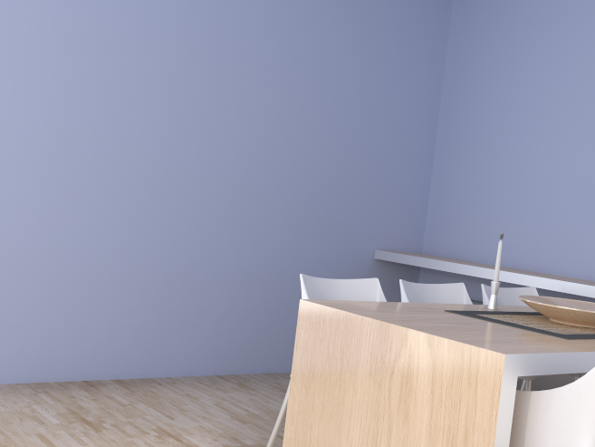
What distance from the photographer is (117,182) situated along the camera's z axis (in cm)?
442

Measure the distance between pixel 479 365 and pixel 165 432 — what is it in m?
1.77

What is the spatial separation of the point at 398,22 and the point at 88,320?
286 cm

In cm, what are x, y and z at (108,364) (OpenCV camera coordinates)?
(-104, 77, 448)

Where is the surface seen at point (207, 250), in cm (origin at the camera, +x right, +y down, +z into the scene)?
(-53, 16, 478)

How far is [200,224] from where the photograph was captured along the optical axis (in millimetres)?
4736

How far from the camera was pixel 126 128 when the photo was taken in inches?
174

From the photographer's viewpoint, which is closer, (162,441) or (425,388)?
(425,388)

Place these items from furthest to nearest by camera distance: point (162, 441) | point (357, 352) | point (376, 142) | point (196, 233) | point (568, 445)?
point (376, 142), point (196, 233), point (162, 441), point (357, 352), point (568, 445)

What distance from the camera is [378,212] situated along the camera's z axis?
5.54 metres

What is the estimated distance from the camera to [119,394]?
4.18 metres

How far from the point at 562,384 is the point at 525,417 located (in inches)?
98.4

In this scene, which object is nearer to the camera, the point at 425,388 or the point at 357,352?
the point at 425,388

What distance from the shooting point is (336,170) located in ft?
17.4

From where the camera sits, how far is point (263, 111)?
4921 millimetres

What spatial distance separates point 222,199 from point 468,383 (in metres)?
2.70

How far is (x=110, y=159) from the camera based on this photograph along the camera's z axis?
4.39 meters

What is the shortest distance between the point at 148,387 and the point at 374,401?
204 cm

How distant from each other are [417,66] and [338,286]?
2.60m

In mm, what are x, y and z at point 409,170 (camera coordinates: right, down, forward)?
(799, -380, 5678)

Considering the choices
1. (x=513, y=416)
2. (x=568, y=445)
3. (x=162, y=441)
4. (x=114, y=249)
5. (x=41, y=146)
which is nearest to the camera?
(x=568, y=445)

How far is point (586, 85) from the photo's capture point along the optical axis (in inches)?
190

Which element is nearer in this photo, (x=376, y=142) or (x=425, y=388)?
(x=425, y=388)
